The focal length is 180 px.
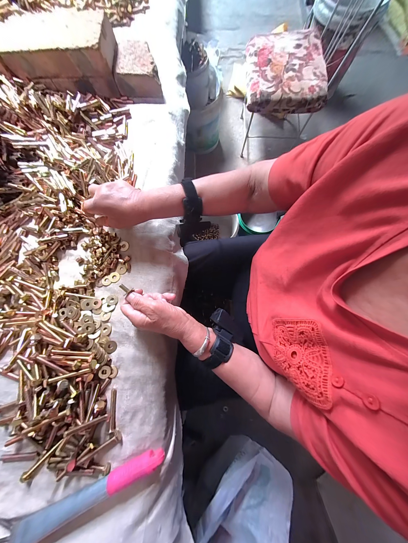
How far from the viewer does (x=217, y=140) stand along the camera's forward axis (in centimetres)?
103.2

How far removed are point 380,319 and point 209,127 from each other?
1.071m

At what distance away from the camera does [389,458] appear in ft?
0.450

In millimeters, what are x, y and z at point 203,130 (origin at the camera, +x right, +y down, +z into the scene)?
(-2, -717, 902)

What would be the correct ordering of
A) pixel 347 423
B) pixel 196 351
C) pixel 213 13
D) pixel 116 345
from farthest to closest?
1. pixel 213 13
2. pixel 116 345
3. pixel 196 351
4. pixel 347 423

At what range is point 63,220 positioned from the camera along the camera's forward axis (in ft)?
1.223

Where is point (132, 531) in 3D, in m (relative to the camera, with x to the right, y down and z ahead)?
(-0.106, 0.388, 0.263)

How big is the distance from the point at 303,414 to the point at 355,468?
58 mm

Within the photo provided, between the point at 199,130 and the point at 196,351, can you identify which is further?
the point at 199,130

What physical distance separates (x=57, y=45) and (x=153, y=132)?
24.0cm

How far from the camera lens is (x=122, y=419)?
0.997 ft

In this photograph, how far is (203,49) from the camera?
2.330 ft

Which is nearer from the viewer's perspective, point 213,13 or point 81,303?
point 81,303

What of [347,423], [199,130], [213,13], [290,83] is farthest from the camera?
[213,13]

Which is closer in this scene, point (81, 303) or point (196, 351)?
point (196, 351)

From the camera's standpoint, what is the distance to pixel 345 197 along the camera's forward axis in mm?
196

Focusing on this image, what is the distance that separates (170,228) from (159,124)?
0.280 m

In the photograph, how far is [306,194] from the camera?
0.766ft

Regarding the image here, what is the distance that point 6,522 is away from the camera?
27.2 cm

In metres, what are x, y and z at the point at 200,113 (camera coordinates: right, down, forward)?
(-0.017, -0.719, 0.805)

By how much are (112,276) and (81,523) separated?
387 mm

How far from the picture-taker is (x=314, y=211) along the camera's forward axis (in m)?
0.232

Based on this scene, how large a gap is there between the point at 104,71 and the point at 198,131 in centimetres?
58.7
